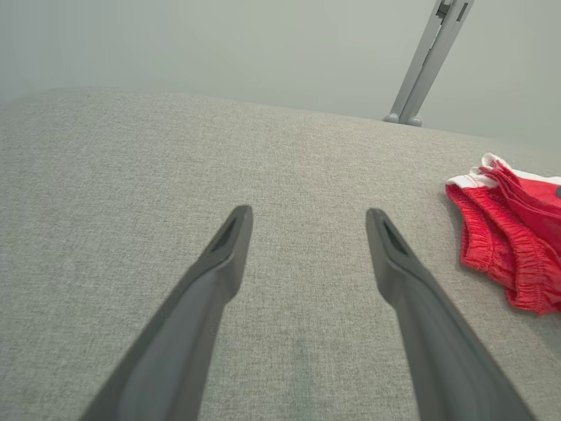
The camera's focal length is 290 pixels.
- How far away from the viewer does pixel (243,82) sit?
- Somewhere near 61.8 cm.
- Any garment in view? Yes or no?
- yes
